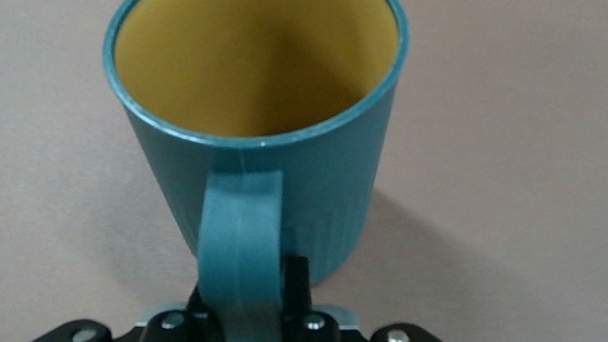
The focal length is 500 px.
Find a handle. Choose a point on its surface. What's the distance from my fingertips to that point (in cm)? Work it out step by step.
Where the fingertips would meet: at (255, 304), depth ≈ 16.4 cm
Handle: at (242, 239), depth ≈ 10.6 cm
Ahead = object depth - fingertip depth = 10.6 - 16.4 = -5.8 cm
Right of the fingertips ≈ 0.1 cm
Down from the fingertips ≈ -3.6 cm
Straight-line distance = √(ahead² + right² + down²) = √((-5.8)² + 0.1² + (-3.6)²) = 6.8 cm
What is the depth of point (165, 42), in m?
0.152
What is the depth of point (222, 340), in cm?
13.5
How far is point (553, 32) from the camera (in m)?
0.265
